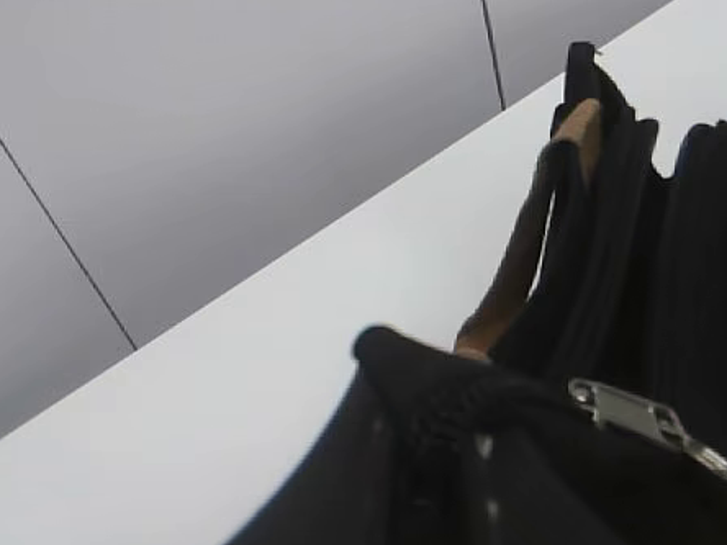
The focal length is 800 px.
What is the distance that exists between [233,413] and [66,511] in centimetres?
9.1

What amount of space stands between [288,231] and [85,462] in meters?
0.246

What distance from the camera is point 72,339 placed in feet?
1.867

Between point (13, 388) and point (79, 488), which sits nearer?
point (79, 488)

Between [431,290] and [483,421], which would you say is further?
[431,290]

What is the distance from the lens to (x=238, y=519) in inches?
15.09

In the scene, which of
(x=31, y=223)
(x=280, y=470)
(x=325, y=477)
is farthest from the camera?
(x=31, y=223)

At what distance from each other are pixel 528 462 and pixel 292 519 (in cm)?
2.7

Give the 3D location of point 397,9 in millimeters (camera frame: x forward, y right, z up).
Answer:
(583, 25, 196)

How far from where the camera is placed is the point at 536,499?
8.2 centimetres

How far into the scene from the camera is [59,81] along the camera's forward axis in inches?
19.06

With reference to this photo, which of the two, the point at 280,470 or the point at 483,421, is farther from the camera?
the point at 280,470

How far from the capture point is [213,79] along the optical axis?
0.535 m

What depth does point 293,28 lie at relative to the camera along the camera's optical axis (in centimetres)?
54.8

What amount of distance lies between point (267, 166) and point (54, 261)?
0.156 m

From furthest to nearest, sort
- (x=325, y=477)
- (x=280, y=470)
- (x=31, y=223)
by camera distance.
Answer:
(x=31, y=223), (x=280, y=470), (x=325, y=477)

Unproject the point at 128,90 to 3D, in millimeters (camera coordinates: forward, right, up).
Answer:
(509, -147, 115)

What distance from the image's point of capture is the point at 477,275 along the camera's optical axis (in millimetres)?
439

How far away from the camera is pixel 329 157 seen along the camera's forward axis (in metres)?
0.616

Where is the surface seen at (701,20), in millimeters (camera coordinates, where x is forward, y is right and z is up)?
(534, 233, 174)

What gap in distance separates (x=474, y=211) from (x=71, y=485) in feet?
0.856

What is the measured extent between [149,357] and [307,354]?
9.9 cm

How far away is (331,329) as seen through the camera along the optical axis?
446 millimetres
